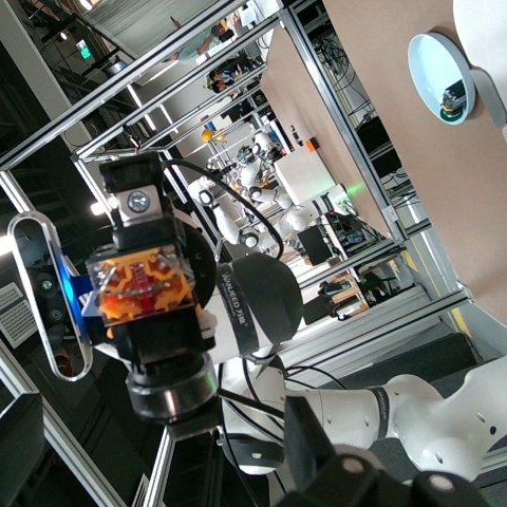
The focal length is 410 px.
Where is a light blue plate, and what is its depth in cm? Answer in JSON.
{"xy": [438, 63], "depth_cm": 75.4}
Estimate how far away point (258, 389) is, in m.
0.606
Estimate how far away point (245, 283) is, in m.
0.413
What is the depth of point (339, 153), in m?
2.144
